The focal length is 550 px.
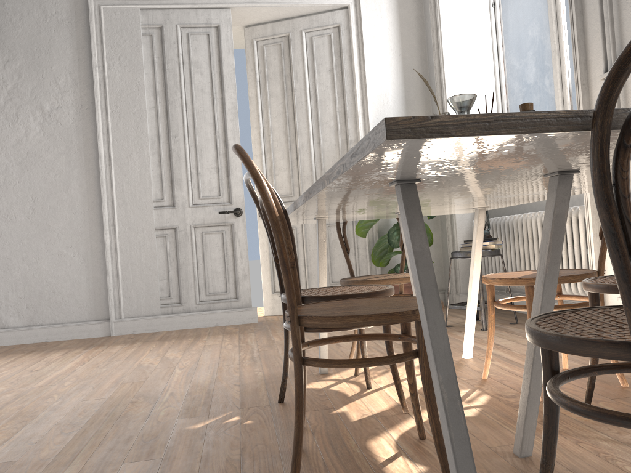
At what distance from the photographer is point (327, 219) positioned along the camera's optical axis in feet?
8.51

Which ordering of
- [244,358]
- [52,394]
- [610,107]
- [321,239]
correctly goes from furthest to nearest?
1. [244,358]
2. [52,394]
3. [321,239]
4. [610,107]

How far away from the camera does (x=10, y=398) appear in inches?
104

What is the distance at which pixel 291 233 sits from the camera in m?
1.88

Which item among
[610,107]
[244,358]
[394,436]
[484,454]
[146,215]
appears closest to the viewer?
[610,107]

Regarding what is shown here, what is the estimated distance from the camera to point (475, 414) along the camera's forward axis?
190 cm

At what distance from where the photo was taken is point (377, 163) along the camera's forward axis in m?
0.90

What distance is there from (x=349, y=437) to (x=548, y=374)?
86 centimetres

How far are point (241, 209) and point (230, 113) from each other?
86 cm

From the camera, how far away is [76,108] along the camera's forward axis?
4666mm

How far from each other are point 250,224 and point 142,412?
44.1 metres

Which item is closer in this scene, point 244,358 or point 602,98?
point 602,98

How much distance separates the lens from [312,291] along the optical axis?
7.24 feet

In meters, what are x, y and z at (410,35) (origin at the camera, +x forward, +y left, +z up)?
(5.10, -0.89, 1.92)

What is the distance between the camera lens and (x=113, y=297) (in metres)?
4.65

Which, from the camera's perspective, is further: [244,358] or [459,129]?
[244,358]

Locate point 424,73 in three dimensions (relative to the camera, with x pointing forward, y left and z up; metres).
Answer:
(5.11, -1.02, 1.57)

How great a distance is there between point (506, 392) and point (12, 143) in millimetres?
4339

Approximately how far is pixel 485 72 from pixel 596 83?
6.92 ft

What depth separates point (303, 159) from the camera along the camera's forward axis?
5152 mm

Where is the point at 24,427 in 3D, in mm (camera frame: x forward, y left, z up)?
(2136, 1136, -730)

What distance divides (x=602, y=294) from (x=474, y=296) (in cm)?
63

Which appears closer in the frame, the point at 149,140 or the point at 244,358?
the point at 244,358
